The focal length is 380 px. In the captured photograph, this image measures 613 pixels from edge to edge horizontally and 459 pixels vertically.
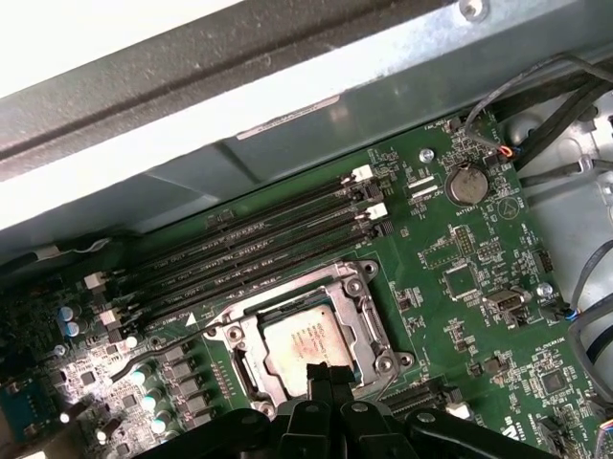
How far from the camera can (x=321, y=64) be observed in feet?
0.196

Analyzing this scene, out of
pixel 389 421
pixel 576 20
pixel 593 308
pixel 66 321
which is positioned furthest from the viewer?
pixel 66 321

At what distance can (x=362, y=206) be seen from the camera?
0.667ft

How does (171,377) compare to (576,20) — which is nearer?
(576,20)

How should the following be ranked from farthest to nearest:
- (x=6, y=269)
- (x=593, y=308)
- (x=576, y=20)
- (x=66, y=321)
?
(x=66, y=321) > (x=593, y=308) > (x=6, y=269) > (x=576, y=20)

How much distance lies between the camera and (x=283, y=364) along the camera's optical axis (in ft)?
0.669

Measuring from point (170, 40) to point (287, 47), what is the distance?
1.8 cm

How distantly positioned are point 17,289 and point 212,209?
0.117 meters

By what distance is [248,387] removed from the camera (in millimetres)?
207

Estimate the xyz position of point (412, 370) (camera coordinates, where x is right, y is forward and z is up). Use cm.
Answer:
(5.9, 21.2, -7.7)

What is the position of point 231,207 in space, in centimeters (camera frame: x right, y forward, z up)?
(-4.1, 20.8, 1.5)

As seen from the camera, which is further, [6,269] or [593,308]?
[593,308]

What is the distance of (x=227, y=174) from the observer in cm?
14.4

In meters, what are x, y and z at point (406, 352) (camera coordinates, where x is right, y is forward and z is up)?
(0.056, 0.211, -0.066)

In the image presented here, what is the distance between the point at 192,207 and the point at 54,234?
0.217 feet

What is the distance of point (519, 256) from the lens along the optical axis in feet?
0.693

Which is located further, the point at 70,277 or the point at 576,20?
the point at 70,277

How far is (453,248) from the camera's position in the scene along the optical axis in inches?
8.29

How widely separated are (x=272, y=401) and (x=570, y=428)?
17.1 cm

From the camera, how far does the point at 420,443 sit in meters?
0.101

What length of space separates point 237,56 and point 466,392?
0.719ft

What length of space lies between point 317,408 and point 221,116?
0.289 feet

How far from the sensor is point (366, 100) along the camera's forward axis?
120 mm
